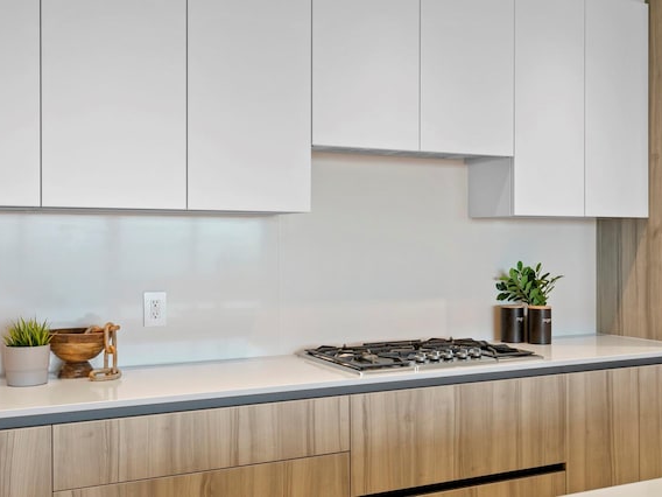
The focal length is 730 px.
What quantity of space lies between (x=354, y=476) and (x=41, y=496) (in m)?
0.89

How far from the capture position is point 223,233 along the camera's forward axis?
2.65 metres

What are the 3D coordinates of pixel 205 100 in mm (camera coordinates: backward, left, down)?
(-2291, 393, -463)

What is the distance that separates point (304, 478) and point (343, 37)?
1.45m

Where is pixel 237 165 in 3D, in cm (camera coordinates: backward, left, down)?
(-233, 30, -27)

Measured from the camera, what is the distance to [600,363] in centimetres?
269

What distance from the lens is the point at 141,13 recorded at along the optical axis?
7.25ft

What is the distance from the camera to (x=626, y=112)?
3068 millimetres

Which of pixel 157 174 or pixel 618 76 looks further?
pixel 618 76

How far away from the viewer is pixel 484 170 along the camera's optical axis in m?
3.00

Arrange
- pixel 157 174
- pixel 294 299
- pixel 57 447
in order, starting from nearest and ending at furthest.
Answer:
1. pixel 57 447
2. pixel 157 174
3. pixel 294 299

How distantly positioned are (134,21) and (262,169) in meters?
0.59

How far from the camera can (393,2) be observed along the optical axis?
8.47 ft

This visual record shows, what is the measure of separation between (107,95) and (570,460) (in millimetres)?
2004

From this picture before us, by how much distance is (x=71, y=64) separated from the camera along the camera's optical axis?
6.97 feet

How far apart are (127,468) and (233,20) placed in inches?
54.7

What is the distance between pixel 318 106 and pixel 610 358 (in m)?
1.42

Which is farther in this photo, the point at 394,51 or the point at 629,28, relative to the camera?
the point at 629,28

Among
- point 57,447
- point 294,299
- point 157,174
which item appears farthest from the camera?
point 294,299

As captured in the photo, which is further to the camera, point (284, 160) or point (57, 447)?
point (284, 160)

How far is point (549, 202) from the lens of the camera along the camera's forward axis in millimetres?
2894

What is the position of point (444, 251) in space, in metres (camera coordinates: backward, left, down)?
(-3.06, -0.48, 0.01)

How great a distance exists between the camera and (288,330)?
275 centimetres
